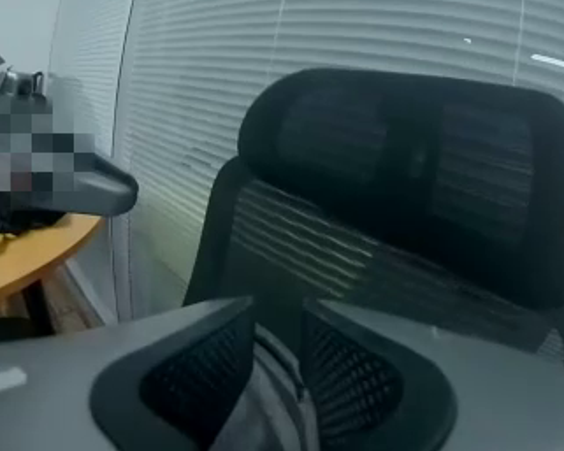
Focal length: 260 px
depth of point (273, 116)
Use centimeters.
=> It's 29.5 cm away.
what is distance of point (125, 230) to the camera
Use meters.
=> It's 0.778 m away.
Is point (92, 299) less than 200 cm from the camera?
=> yes
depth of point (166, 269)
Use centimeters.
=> About 69.8 cm.
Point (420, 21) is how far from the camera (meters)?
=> That's 0.266 m.
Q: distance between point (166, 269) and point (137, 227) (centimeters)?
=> Roughly 16.0 cm in a straight line.
